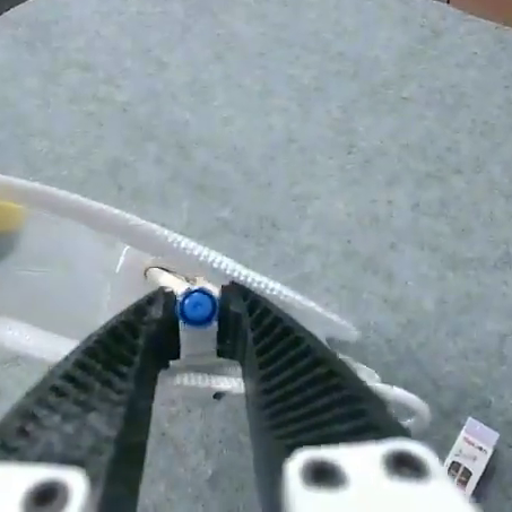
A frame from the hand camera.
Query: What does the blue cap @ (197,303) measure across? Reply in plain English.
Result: From the image, the width of the blue cap @ (197,303) is estimated at 0.4 inches.
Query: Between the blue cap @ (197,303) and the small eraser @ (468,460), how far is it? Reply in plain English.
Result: The estimated distance from the blue cap @ (197,303) to the small eraser @ (468,460) is 7.4 inches.
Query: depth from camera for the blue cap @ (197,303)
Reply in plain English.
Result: The camera is separated from the blue cap @ (197,303) by 5.3 inches.
